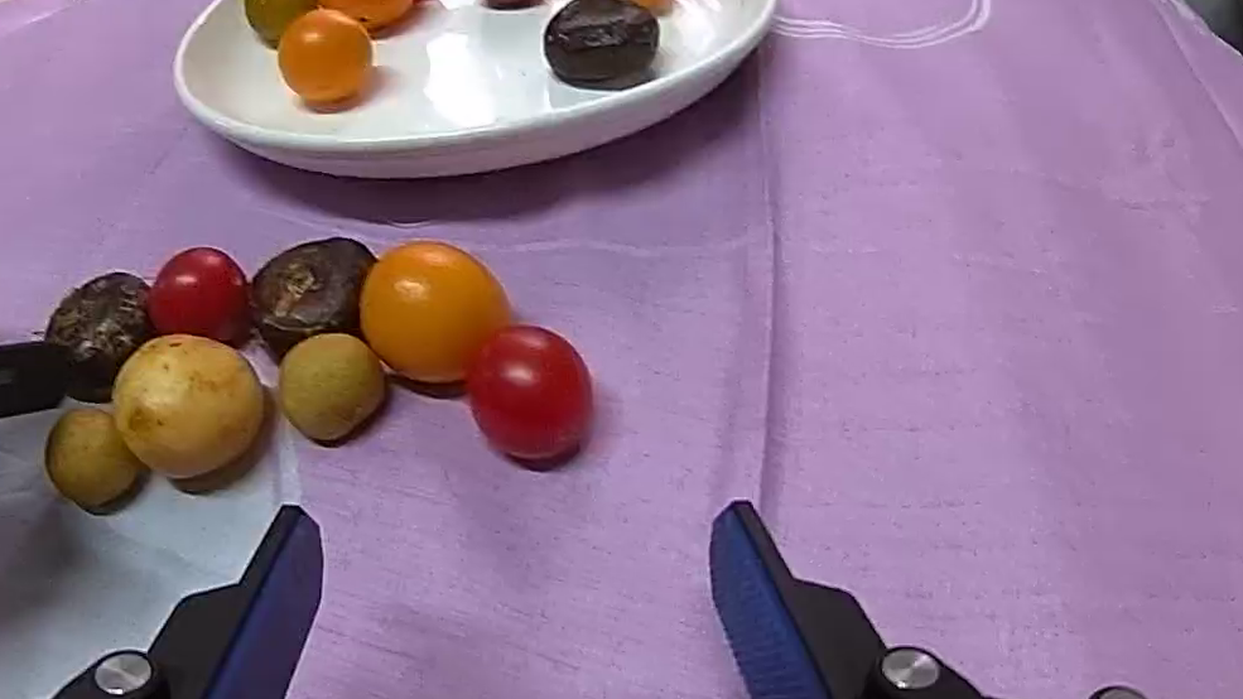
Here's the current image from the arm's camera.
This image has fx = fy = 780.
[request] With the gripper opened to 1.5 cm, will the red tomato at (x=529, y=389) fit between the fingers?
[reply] No.
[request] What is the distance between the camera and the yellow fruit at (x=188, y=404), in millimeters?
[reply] 172 mm.
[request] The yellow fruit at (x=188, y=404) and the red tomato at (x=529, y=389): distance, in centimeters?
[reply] 8.1 cm.
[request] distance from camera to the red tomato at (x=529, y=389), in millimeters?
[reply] 171 mm.
